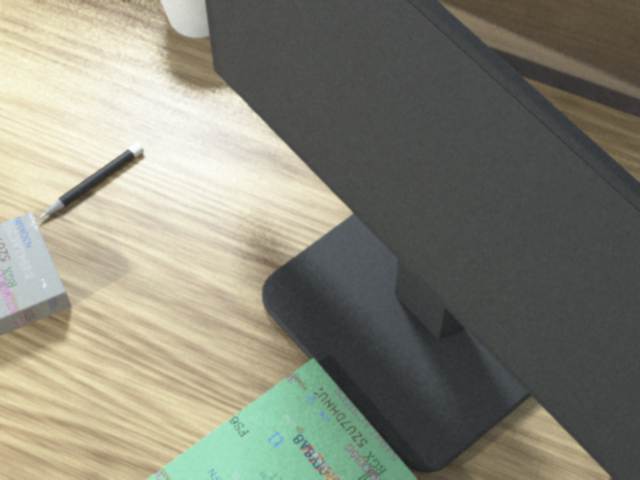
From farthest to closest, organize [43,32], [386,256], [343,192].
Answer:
[43,32] > [386,256] > [343,192]

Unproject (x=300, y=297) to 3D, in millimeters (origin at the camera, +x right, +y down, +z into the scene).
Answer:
(-16, 48, 1105)

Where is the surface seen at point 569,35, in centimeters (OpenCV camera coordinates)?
(22.5, -18.5, 119.1)

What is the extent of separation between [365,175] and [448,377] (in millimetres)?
199

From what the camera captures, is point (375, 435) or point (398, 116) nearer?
point (398, 116)

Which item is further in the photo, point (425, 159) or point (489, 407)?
point (489, 407)

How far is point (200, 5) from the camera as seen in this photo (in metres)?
1.19

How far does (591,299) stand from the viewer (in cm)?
79.7

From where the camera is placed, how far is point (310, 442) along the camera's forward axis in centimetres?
103.7

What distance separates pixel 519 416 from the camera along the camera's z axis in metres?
1.06

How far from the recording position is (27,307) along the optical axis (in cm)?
108.2

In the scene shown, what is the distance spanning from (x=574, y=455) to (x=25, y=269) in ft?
1.55

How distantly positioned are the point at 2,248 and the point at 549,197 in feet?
1.74

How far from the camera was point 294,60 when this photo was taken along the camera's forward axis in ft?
3.12

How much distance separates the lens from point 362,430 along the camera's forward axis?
1041 millimetres

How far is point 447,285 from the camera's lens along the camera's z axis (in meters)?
0.97

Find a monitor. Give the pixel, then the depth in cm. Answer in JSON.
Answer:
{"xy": [454, 223], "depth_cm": 89.4}

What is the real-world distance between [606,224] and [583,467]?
0.37 metres
